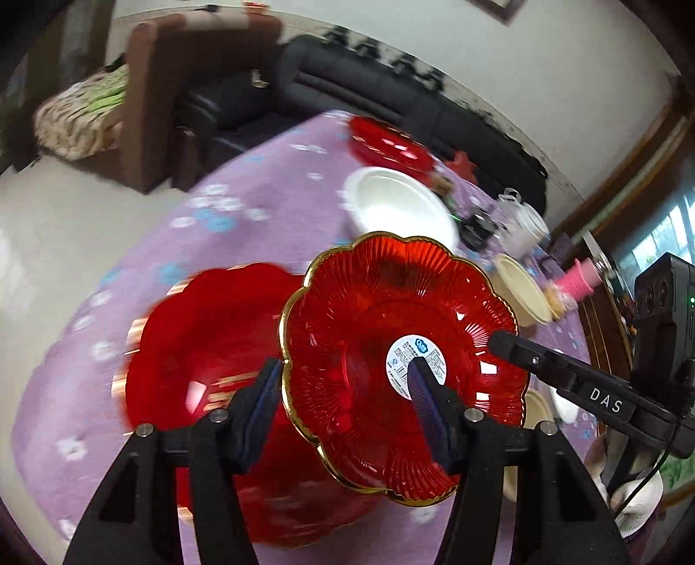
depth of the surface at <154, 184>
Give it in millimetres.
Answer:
Estimated at 1053 mm.
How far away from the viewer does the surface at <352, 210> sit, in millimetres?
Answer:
That's 267 mm.
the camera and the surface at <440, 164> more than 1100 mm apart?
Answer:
no
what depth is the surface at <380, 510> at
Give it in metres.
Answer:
About 0.17 m.
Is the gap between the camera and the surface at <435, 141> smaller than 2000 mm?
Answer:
yes
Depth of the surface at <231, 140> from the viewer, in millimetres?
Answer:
Looks like 899 mm.
